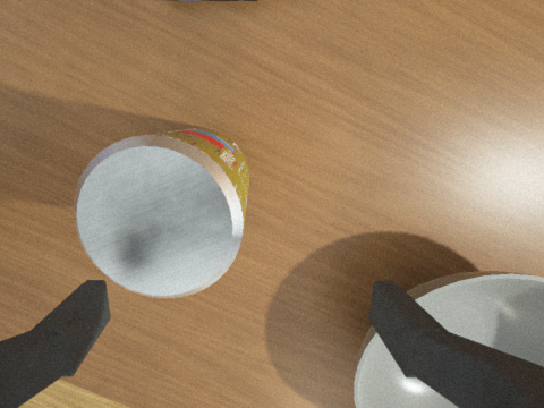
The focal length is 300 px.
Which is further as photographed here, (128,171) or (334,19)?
(334,19)

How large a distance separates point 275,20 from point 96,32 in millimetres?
123

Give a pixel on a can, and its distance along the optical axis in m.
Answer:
(163, 211), 0.118 m

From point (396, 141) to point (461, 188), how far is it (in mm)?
63

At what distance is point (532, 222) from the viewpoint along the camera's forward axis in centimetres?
24.8

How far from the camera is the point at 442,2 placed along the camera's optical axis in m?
0.20

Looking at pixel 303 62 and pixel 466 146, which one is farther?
pixel 466 146

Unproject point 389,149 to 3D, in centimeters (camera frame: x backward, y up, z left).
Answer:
(-22.7, 4.0, -8.4)

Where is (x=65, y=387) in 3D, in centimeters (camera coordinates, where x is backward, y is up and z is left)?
(-136.3, -90.6, 102.4)

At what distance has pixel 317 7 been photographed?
0.20 m

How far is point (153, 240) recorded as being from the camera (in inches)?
4.76

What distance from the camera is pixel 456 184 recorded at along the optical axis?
237mm

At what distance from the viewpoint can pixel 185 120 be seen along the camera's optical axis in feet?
0.70

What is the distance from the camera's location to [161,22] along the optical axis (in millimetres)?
194

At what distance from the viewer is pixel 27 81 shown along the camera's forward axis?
0.651ft

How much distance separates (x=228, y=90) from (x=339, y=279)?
0.570ft

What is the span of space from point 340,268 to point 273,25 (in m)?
0.19

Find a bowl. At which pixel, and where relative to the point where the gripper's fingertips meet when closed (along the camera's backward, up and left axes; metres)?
[499, 322], offset (-0.150, -0.059, -0.197)

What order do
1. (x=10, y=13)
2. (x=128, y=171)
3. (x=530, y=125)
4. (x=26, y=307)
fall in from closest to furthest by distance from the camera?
(x=128, y=171), (x=10, y=13), (x=530, y=125), (x=26, y=307)
